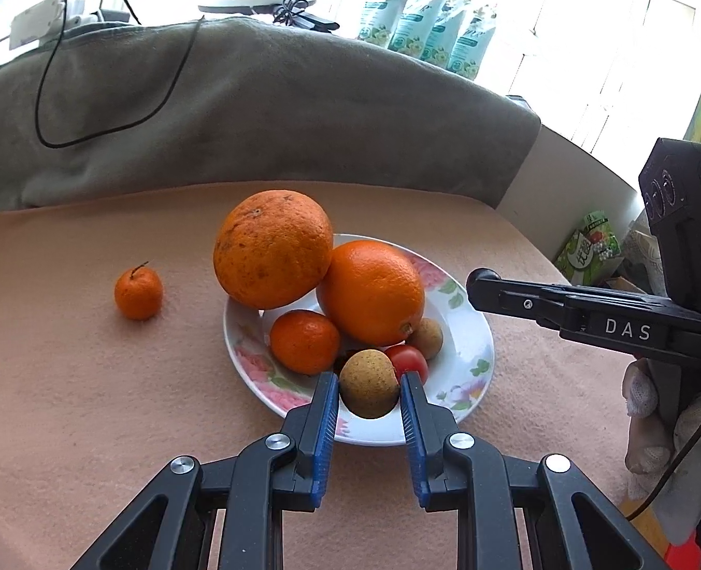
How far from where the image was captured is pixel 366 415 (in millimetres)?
115

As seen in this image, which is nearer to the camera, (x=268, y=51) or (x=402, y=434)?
(x=402, y=434)

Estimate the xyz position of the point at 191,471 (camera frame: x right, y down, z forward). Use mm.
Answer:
(-40, 46, 62)

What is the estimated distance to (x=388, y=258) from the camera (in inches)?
7.56

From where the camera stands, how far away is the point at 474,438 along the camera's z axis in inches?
2.93

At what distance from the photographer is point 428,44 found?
0.442m

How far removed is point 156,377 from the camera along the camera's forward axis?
0.534ft

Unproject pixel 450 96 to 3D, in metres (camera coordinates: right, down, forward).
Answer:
(0.120, -0.237, 0.335)

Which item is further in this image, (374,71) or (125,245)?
(374,71)

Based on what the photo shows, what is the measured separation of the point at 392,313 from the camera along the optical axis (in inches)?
7.07

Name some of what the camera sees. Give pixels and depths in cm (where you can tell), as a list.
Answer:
- grey blanket roll [272,110]: 27.5 cm
- small mandarin [139,291]: 17.6 cm
- red tomato [411,360]: 18.0 cm
- black cable [37,110]
- flowered white plate [472,341]: 21.1 cm
- small brown round fruit [368,388]: 11.3 cm

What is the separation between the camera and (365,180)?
0.393 meters

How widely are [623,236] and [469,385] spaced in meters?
1.105

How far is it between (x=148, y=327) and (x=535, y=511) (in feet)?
0.750

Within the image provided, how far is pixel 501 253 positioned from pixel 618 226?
0.769m

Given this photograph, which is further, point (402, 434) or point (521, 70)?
point (521, 70)

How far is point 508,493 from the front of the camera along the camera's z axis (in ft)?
0.174

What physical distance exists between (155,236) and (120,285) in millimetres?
93
